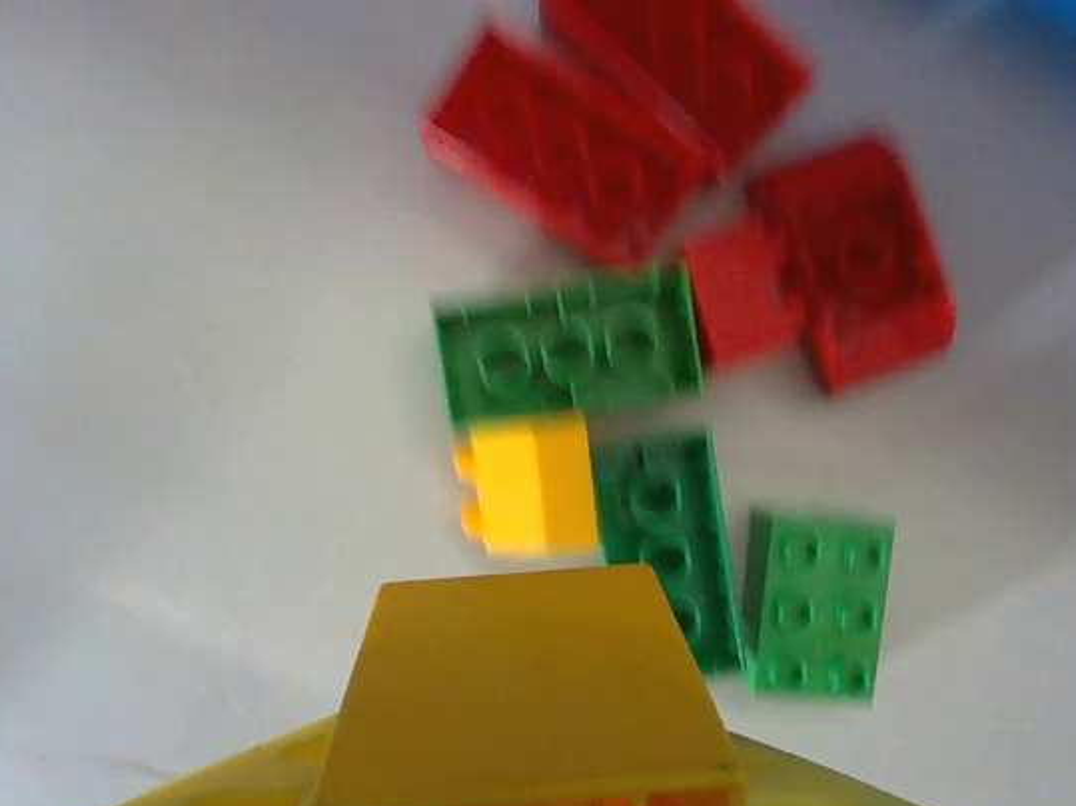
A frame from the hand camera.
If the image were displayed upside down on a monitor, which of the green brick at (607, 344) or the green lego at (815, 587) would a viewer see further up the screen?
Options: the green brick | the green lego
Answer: the green lego
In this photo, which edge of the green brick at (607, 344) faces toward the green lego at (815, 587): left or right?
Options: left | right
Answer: right
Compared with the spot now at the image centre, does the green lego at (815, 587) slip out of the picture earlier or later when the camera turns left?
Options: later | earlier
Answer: earlier
